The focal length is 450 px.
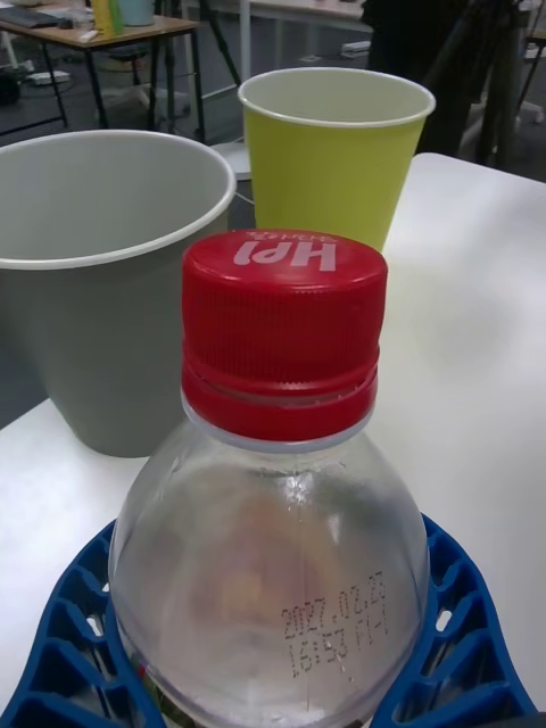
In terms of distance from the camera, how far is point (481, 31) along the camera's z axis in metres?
1.166

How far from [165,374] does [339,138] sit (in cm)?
27.1

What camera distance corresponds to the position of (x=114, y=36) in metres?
2.252

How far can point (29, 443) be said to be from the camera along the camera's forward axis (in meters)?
0.429

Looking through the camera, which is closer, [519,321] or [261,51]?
[519,321]

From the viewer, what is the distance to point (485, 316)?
1.895 feet

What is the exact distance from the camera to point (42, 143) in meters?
0.367

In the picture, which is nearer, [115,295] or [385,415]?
[115,295]

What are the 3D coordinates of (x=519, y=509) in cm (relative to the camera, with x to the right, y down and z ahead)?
(21.9, 12.6, 39.2)

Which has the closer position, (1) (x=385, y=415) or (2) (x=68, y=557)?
(2) (x=68, y=557)

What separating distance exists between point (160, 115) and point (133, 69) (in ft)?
1.437

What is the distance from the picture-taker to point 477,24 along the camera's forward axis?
1.163 m

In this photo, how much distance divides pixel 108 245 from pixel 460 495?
0.406 meters

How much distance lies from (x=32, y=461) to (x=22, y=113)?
371.9 centimetres

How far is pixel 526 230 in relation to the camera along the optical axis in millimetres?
739

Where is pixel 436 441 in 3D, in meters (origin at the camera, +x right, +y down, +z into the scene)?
(0.163, 0.074, 0.440)

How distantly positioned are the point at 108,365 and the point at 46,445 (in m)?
0.165

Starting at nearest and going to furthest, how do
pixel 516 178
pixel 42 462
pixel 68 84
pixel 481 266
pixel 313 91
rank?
pixel 42 462, pixel 313 91, pixel 481 266, pixel 516 178, pixel 68 84

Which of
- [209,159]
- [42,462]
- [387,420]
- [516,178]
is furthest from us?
[516,178]

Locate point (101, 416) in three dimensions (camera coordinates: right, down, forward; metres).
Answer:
(-0.142, 0.042, 0.373)

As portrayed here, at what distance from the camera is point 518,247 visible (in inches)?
27.50

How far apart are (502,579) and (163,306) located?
0.333m

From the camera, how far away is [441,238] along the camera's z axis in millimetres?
713
